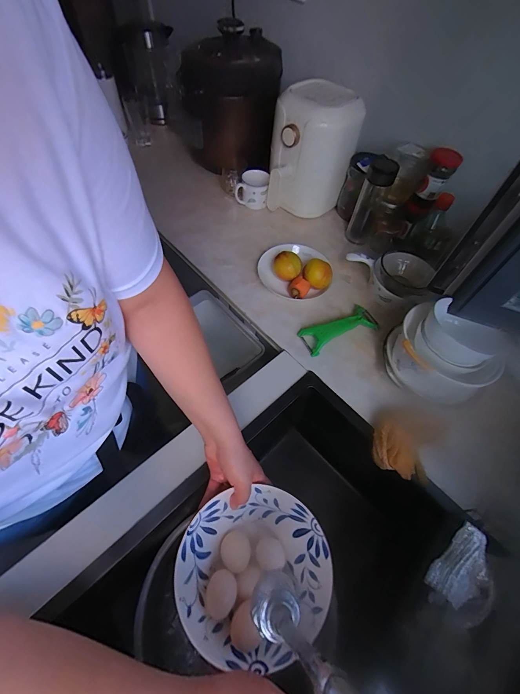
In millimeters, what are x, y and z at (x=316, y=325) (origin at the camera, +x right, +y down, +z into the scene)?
(122, -47, 659)

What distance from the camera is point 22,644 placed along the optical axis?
236mm

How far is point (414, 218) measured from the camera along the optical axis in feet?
2.541

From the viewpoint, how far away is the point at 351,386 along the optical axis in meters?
0.598

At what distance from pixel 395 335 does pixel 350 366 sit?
10.8cm

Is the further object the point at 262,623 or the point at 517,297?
the point at 517,297

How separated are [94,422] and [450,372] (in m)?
0.546

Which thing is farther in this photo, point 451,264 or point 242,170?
point 242,170

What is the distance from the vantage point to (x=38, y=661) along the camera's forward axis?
233 mm

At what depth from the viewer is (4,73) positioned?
0.522ft

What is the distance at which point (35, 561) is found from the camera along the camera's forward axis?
43.4 centimetres

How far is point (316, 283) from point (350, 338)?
144 millimetres

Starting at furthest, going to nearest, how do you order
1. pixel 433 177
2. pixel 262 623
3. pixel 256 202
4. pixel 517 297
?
pixel 256 202 → pixel 433 177 → pixel 517 297 → pixel 262 623

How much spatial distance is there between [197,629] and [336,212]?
0.920 metres

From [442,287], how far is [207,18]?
1.016 meters

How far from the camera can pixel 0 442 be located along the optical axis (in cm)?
22.9

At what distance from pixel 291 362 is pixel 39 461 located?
0.441 metres

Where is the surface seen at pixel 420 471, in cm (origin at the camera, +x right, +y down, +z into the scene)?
(27.1, 21.0, 51.5)

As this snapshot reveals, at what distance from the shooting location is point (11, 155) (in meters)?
0.174

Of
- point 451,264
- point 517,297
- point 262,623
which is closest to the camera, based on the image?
point 262,623

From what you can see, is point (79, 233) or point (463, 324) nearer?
point (79, 233)

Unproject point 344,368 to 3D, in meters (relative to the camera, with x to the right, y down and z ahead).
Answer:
(0.170, 0.044, 0.617)

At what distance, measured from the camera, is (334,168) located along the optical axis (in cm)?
73.1
